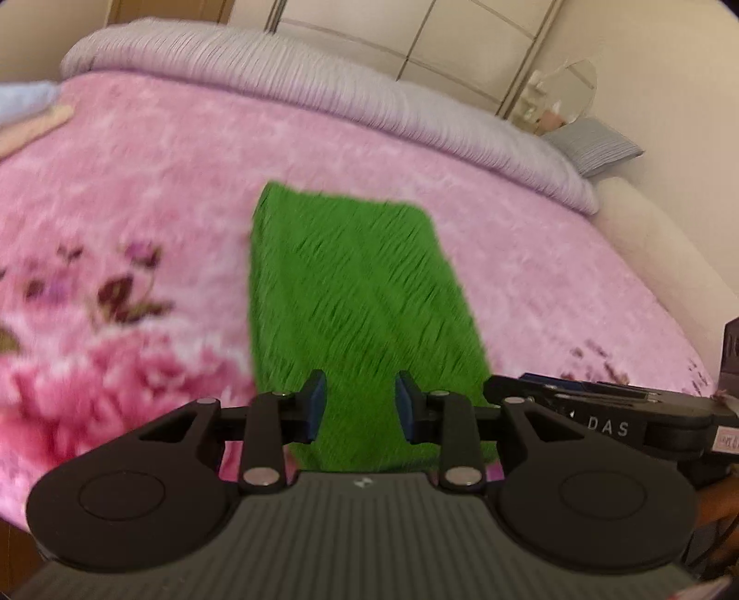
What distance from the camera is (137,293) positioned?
225mm

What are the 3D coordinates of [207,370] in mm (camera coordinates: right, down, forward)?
(-105, 49, 209)

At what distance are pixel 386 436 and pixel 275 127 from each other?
25.70 inches

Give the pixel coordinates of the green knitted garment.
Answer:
(356,296)

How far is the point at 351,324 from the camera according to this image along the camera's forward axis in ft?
0.763

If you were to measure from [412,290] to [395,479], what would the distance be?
8.78 inches

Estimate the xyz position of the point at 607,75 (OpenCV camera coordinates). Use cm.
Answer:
(131.0, -119.9, 122.3)

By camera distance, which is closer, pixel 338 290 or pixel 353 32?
pixel 338 290

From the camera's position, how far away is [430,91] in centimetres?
106.7

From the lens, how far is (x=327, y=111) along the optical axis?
0.815 metres

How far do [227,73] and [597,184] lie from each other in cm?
140.9

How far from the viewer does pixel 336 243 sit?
0.946ft

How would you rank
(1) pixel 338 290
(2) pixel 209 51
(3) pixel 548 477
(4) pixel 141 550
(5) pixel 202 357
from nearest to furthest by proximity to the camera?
1. (4) pixel 141 550
2. (3) pixel 548 477
3. (5) pixel 202 357
4. (1) pixel 338 290
5. (2) pixel 209 51

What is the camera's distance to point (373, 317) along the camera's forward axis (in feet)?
0.796

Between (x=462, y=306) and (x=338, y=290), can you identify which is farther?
(x=462, y=306)

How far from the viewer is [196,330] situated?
0.748ft

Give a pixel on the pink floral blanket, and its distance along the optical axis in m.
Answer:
(139,194), 0.320 m

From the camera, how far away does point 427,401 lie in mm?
106

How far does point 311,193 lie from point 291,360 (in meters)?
0.182
